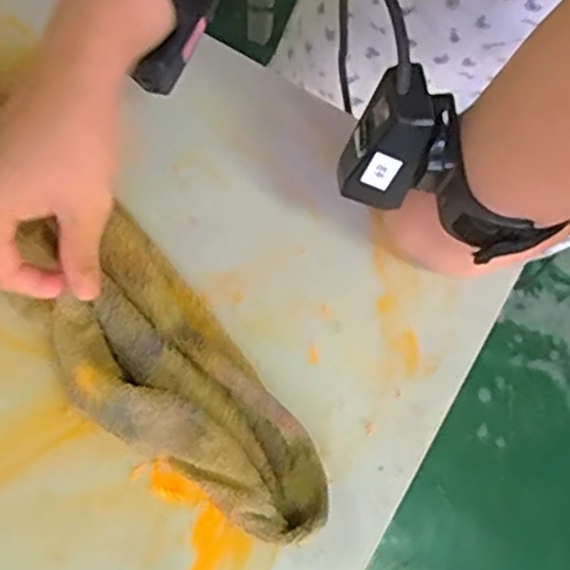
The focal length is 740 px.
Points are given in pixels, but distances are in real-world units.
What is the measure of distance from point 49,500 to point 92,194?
0.165 metres

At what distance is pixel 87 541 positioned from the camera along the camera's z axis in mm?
376

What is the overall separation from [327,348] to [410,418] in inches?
2.28

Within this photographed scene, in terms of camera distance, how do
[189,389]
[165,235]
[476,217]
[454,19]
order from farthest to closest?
[454,19] > [165,235] > [189,389] > [476,217]

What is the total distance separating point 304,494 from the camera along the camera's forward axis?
0.386 m

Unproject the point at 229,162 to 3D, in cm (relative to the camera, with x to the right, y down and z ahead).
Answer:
(-3.5, -7.7, 45.7)

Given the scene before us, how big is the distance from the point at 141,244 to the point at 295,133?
0.130 metres

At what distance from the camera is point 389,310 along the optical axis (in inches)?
16.97

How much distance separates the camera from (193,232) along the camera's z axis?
0.427 metres

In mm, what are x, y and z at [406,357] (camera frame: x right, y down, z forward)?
(67, 40, 424)

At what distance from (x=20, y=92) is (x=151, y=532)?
0.751ft

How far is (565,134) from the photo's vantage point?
0.252 metres

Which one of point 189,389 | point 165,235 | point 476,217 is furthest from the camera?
point 165,235

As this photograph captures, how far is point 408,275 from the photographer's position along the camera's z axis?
1.435ft

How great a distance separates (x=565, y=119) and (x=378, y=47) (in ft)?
1.258

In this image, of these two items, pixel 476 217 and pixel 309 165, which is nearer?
pixel 476 217

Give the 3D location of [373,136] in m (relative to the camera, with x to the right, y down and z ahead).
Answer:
(0.038, -0.065, 0.325)

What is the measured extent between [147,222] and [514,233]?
202 millimetres

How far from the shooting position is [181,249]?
421mm

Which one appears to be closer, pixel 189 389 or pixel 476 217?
pixel 476 217

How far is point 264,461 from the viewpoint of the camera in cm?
38.7

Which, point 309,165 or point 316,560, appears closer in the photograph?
point 316,560

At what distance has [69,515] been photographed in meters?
0.379
